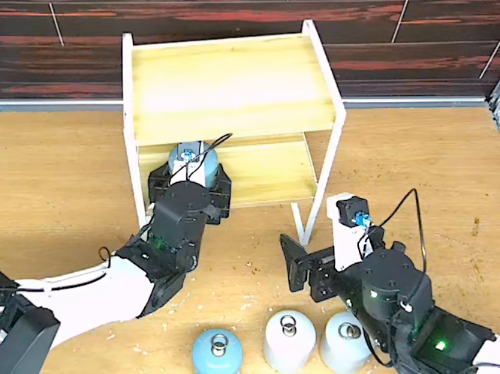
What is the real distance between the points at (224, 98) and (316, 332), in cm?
37.9
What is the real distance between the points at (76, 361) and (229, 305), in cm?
26.4
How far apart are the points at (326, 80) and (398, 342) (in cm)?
35.4
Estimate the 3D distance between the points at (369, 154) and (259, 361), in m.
0.496
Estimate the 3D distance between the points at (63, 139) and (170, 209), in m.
0.595
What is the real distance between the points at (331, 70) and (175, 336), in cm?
49.6
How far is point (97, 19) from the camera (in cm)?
107.6
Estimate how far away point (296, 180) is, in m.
0.903
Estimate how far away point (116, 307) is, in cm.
65.3
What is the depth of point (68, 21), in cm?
108.1
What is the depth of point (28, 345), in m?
0.460
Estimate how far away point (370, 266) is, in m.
0.599
